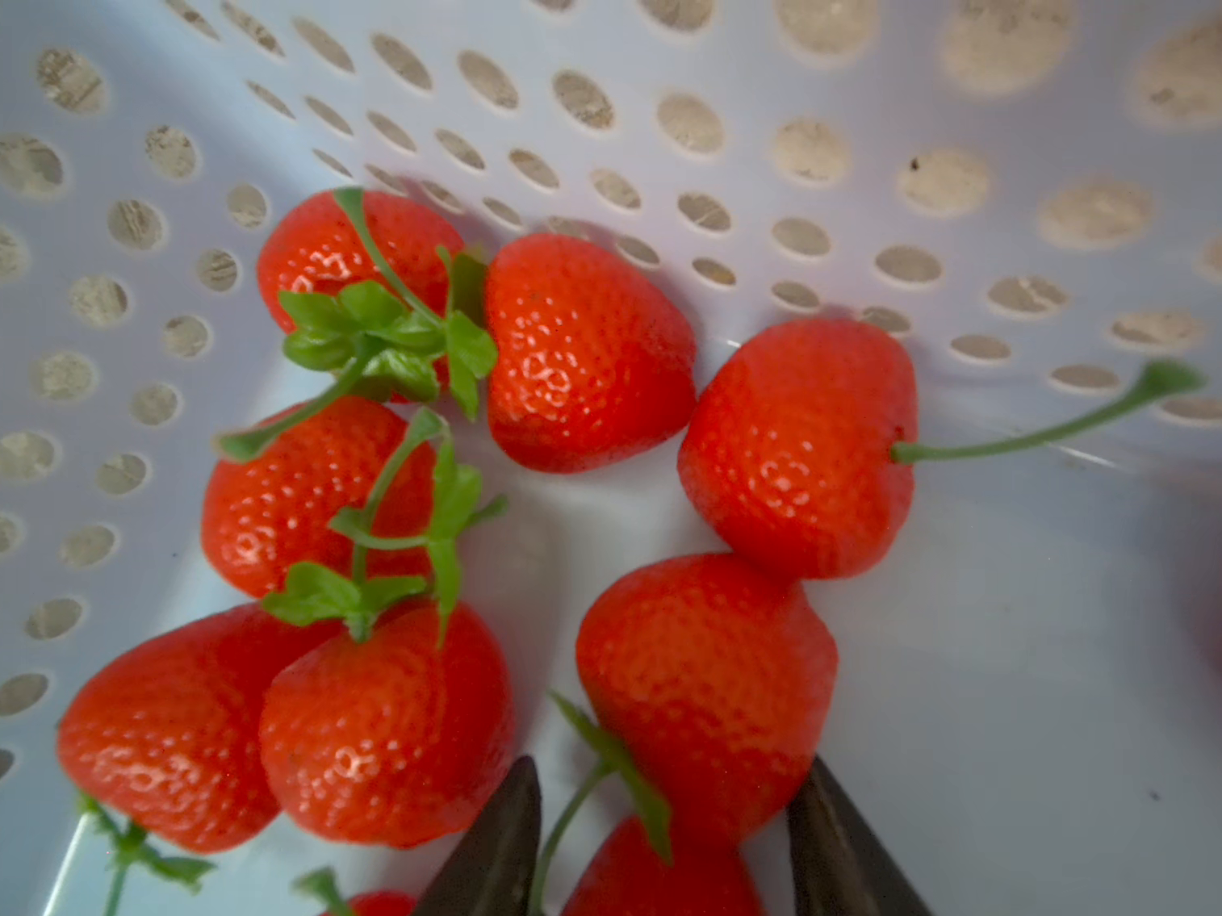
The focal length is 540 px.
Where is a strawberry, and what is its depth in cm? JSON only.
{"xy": [590, 395], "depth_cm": 8.6}
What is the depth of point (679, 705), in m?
0.07
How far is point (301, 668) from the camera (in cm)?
8.6
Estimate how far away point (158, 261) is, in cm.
10.1
